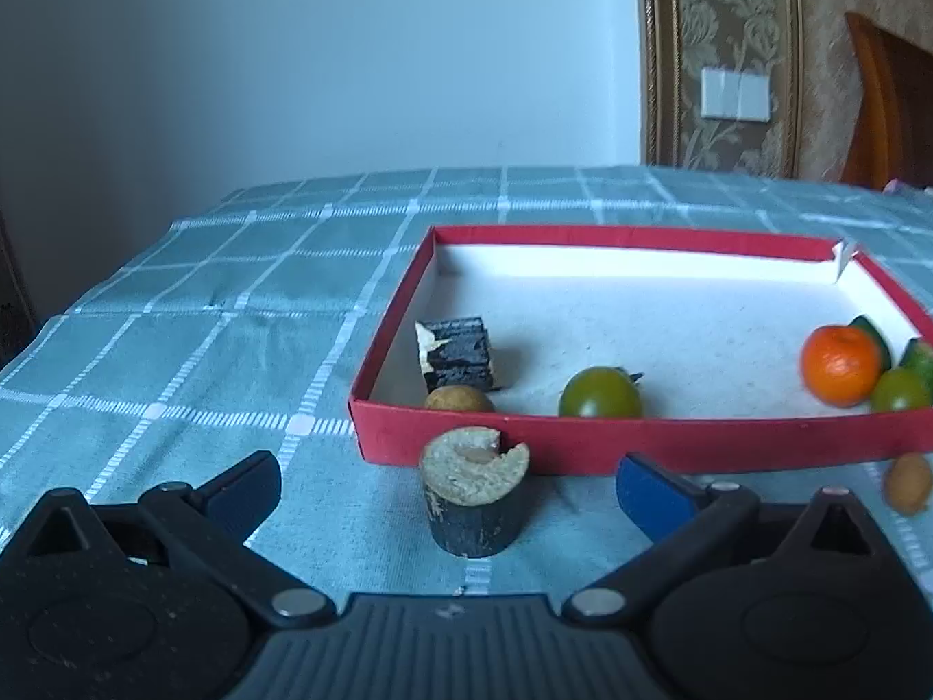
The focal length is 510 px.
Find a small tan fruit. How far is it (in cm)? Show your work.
Position in the image: (450, 396)
Opposite edges: (426, 398), (488, 398)
Apparent size = 488 − 426 = 62 px
True size ≈ 2.4 cm
Distance = focal length × true size / apparent size = 510 × 2.4 / 62 = 19.7 cm
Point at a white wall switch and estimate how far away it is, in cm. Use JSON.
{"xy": [751, 84], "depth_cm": 76.6}
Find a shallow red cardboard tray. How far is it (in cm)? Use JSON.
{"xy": [568, 446], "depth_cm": 18.2}
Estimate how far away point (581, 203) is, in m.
0.492
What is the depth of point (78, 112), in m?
0.672
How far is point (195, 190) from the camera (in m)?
0.797
